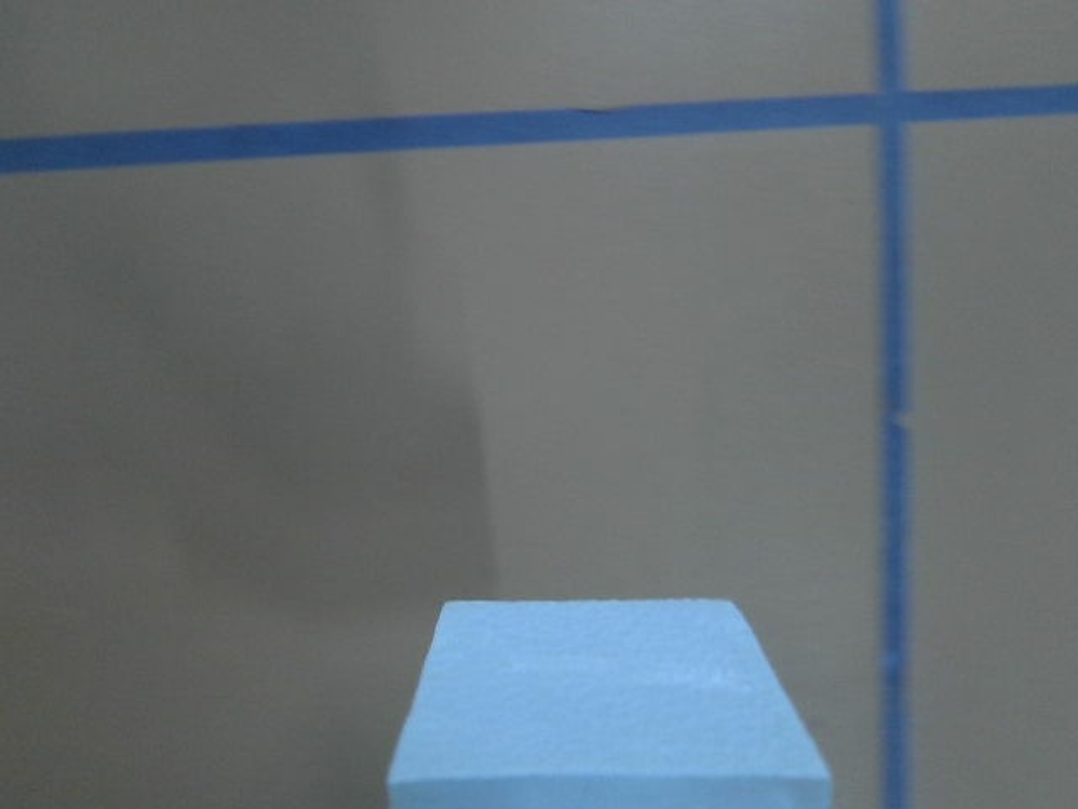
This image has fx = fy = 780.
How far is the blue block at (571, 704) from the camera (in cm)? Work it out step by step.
Actual size ≈ 6.8 cm
Edges: (413, 704), (794, 704)
Apparent size = 794 - 413 = 381 px
Depth = focal length · actual size / apparent size = 780 · 6.8 / 381 = 13.9 cm
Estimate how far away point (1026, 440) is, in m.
0.270
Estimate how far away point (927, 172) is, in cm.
25.8
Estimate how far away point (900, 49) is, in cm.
25.4
